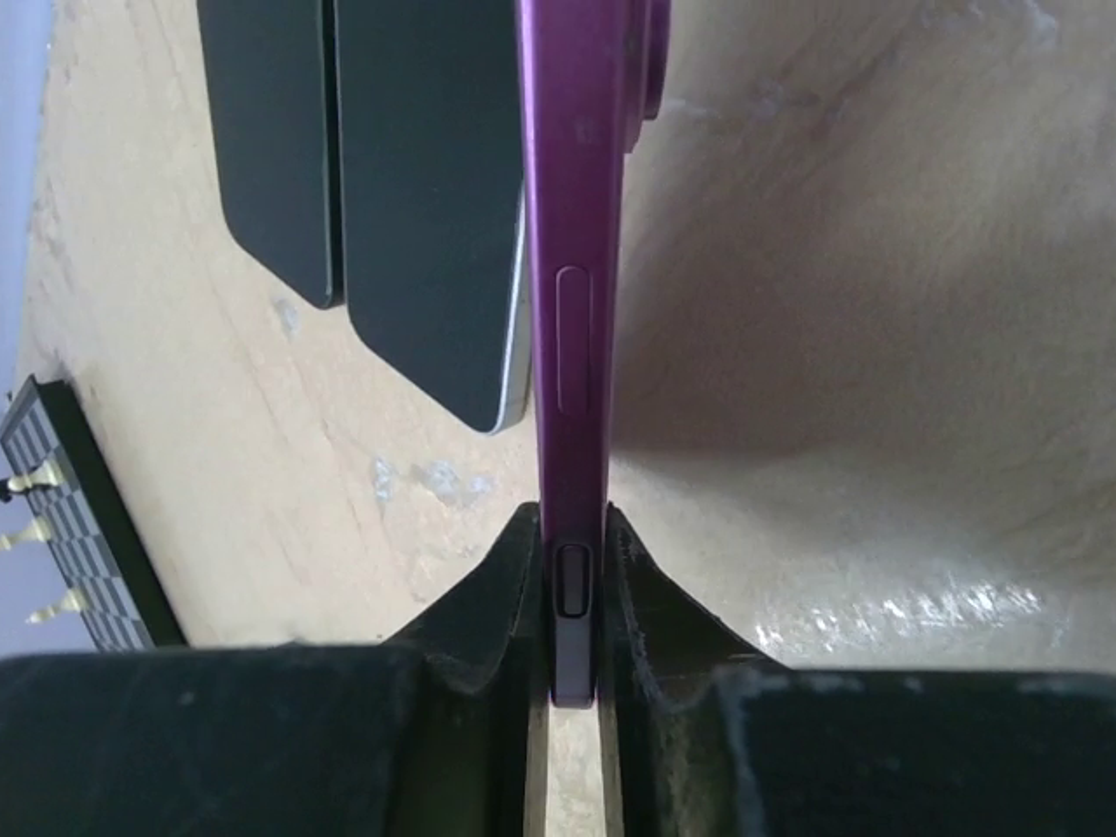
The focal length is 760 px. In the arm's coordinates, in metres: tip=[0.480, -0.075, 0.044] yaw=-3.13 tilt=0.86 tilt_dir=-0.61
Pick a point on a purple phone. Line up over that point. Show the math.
Purple phone: at (595, 44)
Going straight down, the gripper lands at: (671, 508)
Offset right in the image ≈ 0.048 m, after correcting for the viewing angle (in raw pixels, the point is left of the landing spot)
Offset up in the image ≈ 0.083 m
Image right, in the arm's axes = (cos(yaw), sin(yaw)) = (cos(-3.13), sin(-3.13)) = (-1.000, -0.012)
Image up, in the arm's axes = (-sin(yaw), cos(yaw)) = (0.012, -1.000)
Move = offset right · image right + offset up · image up = 0.048 · (-1.000, -0.012) + 0.083 · (0.012, -1.000) = (-0.047, -0.084) m
Target = tip + move = (0.480, -0.075) + (-0.047, -0.084) = (0.433, -0.159) m
Length of the move = √((-0.047)² + (-0.084)²) = 0.096 m
Already lined up (within 0.02 m)? 0.096 ≥ 0.02, so no
